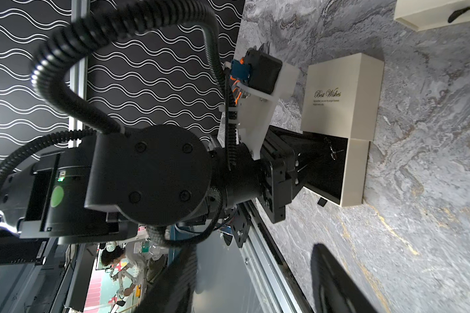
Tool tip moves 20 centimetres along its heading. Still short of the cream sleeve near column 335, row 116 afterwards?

No

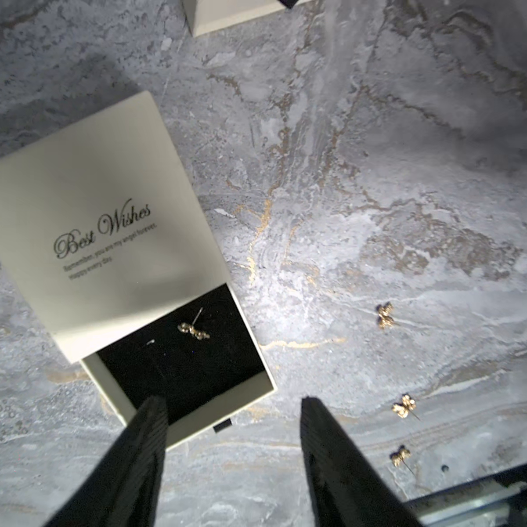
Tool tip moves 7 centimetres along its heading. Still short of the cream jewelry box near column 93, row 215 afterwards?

No

